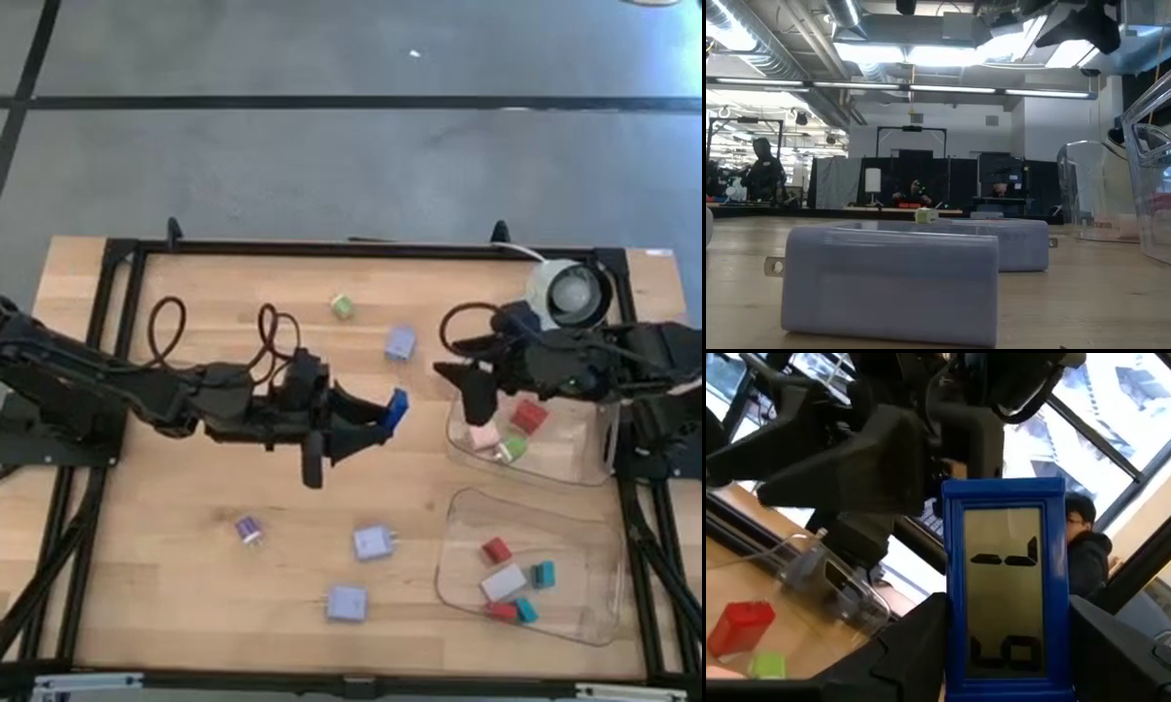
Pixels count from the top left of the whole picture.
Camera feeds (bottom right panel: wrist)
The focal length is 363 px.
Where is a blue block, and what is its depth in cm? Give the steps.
Position in the image: (1006, 605)
Endpoints: (947, 595), (1069, 594)
Span in the image = sqrt((1069 - 947)**2 + (595 - 594)**2) = 122 px
Actual span ~ 3.2 cm
Distance from the camera = focal length * actual span / span in the image = 363 * 3.2 / 122 = 9.5 cm
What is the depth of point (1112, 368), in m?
3.000
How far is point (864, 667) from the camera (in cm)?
6.3
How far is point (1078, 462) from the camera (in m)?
3.319
